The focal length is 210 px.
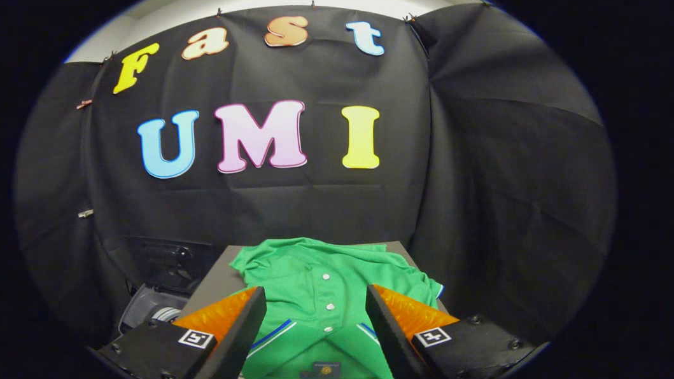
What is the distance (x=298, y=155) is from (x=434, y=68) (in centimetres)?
84.1

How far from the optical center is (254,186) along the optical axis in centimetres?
80.9

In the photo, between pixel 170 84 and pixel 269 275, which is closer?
pixel 269 275

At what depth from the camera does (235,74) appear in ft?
2.252

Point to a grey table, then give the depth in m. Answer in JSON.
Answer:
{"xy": [209, 290], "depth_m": 0.250}

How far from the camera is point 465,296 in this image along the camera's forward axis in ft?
2.166

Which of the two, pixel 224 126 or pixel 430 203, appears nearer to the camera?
pixel 224 126

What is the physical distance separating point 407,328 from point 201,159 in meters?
0.911

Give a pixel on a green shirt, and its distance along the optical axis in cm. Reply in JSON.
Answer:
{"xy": [323, 308], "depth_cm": 20.8}

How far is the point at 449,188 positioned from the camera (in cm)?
81.7

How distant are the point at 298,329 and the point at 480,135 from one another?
871 mm

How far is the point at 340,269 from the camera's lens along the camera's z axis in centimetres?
27.6

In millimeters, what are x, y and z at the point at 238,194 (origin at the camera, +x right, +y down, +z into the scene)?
(-405, 18, 798)

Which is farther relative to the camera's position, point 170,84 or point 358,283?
point 170,84

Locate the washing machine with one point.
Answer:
[156, 302]

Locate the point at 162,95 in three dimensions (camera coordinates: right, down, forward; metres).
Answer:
(-0.779, -0.525, 0.605)

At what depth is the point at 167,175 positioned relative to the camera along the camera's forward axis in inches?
27.46

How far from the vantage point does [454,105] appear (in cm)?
74.0

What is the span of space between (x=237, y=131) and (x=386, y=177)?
68.3 cm

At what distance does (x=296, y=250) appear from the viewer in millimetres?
328
